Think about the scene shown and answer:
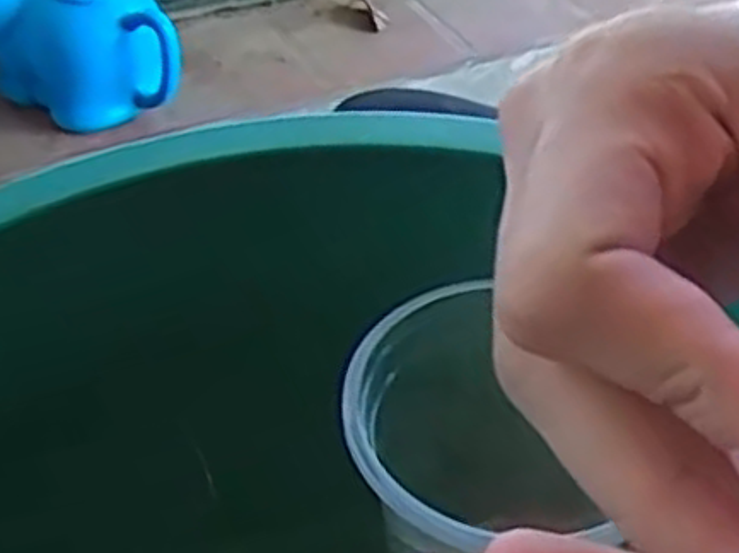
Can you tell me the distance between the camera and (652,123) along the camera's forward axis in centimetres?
16.0

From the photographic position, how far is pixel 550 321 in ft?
0.490

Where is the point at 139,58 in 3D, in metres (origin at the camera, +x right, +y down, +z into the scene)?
(-0.163, -0.154, 0.763)

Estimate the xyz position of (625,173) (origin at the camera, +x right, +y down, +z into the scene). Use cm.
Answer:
(3.7, -1.5, 15.6)

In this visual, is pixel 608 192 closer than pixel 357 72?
Yes

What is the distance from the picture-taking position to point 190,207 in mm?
334

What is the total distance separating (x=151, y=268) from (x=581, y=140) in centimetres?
21.0

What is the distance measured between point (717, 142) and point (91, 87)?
2.165 feet

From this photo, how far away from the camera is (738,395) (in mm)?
145

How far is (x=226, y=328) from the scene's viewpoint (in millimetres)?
367

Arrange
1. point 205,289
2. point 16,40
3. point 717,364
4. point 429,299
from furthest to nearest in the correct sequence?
point 16,40 > point 205,289 > point 429,299 > point 717,364

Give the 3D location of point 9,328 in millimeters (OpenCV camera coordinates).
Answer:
(-109, 16, 332)

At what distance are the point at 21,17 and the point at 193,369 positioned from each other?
494mm

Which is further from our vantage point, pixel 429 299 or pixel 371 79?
pixel 371 79

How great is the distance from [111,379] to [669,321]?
248 millimetres

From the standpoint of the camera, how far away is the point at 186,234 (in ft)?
1.116

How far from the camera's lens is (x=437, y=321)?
1.063 ft

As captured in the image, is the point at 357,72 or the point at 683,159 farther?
the point at 357,72

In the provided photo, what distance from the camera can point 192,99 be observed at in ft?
2.605

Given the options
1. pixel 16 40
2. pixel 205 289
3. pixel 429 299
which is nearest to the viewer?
pixel 429 299

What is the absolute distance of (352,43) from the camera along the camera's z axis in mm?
881

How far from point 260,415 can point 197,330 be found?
4.3 centimetres

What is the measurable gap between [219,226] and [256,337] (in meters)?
0.048
